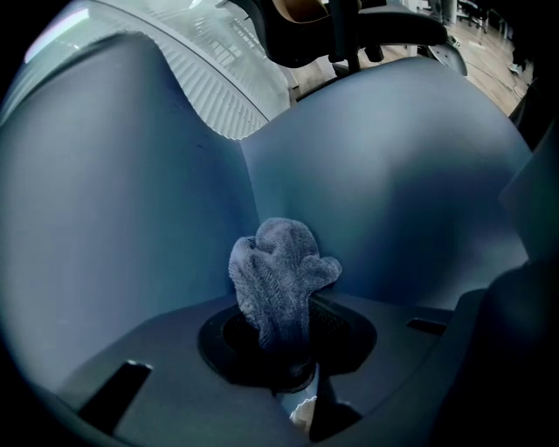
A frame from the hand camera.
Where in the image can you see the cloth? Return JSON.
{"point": [278, 272]}
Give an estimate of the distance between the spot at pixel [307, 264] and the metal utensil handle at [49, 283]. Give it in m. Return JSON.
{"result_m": null}
